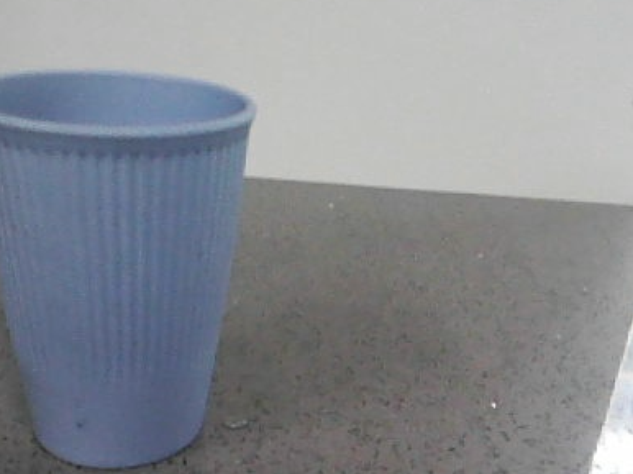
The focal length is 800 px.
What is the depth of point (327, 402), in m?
0.296
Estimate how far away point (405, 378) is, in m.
0.318
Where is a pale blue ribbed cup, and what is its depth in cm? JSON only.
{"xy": [109, 171], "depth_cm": 19.9}
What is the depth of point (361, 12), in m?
0.503
